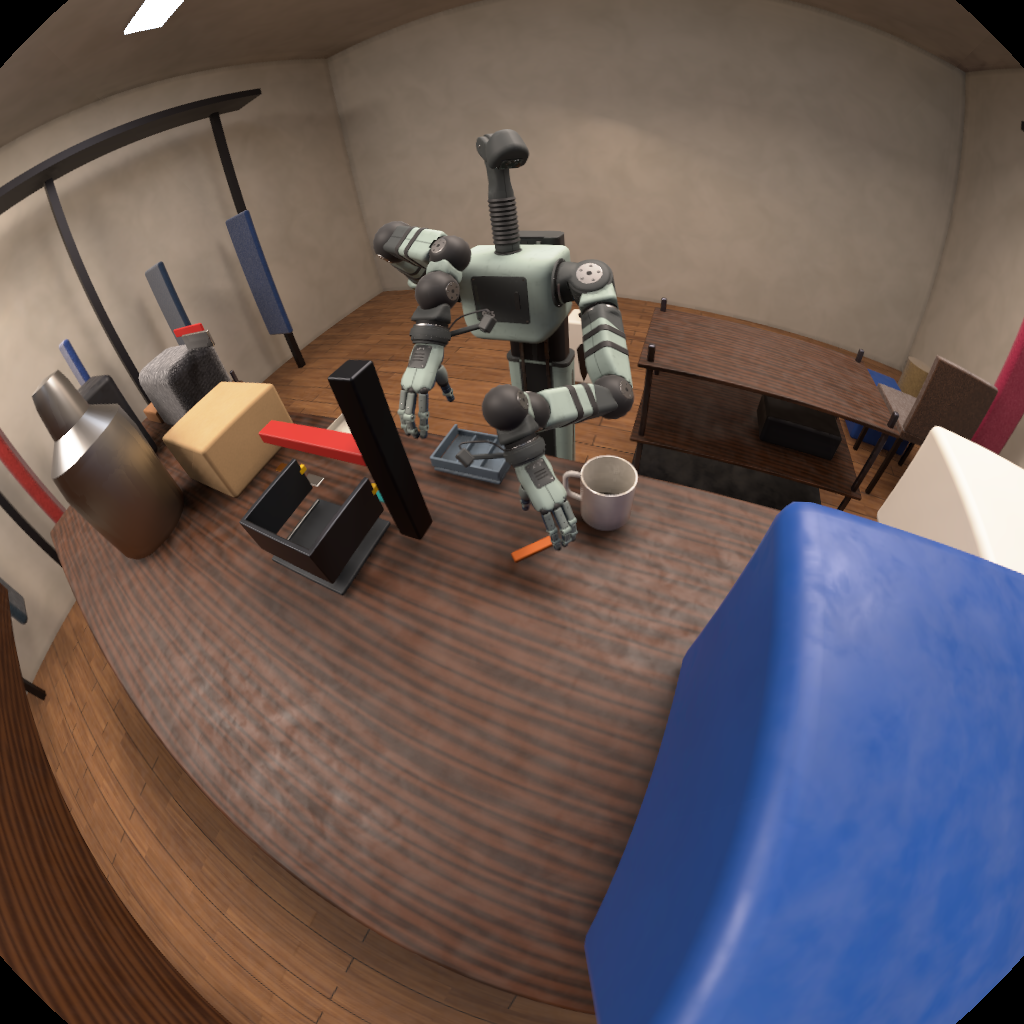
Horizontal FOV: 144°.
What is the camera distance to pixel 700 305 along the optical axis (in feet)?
10.683

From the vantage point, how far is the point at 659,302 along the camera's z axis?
11.218ft

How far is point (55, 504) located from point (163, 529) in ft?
6.013

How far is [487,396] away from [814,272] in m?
3.825

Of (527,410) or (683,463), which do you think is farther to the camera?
(683,463)

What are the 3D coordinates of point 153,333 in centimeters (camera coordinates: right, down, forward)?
(-281.2, -140.0, 210.6)

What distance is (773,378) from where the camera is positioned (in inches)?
45.53

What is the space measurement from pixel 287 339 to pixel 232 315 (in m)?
0.600

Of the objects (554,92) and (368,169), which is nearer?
(554,92)

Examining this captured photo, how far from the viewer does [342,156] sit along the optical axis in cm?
300.8

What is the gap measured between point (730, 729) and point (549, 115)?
13.614ft

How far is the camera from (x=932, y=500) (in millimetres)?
450

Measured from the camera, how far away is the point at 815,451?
1324mm

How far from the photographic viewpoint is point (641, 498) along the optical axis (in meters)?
0.779

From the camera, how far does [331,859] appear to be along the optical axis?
0.404 metres

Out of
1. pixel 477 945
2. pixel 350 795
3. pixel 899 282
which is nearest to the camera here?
pixel 477 945

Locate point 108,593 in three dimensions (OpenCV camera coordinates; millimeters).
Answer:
(-1174, 237, 756)

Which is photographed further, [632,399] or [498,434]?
[632,399]

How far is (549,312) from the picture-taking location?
890mm

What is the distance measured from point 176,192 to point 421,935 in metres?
4.247

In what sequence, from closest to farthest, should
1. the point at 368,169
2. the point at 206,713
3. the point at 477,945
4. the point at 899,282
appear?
the point at 477,945 → the point at 206,713 → the point at 899,282 → the point at 368,169

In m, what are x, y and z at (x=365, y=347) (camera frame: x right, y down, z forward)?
(-1.344, -1.510, 3.378)

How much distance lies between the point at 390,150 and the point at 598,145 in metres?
2.169
